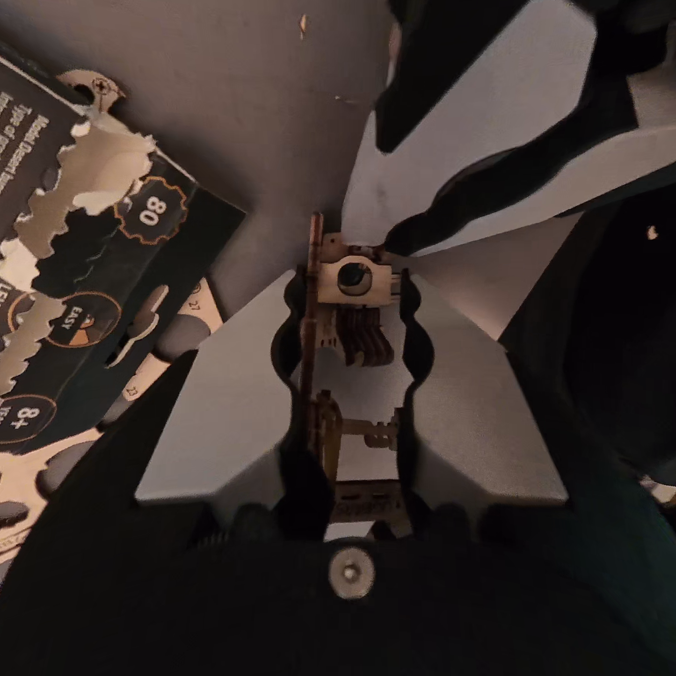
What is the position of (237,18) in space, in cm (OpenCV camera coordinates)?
(-2.8, -9.1, 10.1)

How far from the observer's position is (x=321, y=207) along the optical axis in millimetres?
142

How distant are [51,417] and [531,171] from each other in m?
0.150

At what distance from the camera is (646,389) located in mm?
234

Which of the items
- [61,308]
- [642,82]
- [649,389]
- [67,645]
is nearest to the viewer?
[67,645]

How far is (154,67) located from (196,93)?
0.45 inches

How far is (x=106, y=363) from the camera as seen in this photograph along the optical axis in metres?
0.120

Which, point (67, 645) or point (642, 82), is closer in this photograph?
point (67, 645)

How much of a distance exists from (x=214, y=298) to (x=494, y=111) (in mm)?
110

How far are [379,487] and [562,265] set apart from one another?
0.627 feet

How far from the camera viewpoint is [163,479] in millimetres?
68

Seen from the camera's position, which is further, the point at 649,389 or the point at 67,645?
the point at 649,389

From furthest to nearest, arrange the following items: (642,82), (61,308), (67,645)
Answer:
(61,308), (642,82), (67,645)

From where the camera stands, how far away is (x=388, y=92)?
0.071 m

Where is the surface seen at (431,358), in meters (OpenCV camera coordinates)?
(0.023, 0.004, 0.092)

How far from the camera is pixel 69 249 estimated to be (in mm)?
87

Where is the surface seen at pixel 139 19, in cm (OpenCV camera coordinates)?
(-5.1, -8.3, 9.4)

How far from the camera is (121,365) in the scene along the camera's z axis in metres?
0.124

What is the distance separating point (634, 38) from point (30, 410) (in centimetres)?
17.2

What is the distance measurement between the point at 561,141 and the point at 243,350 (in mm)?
91

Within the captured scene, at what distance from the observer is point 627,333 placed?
22.8cm

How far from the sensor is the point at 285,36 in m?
0.108
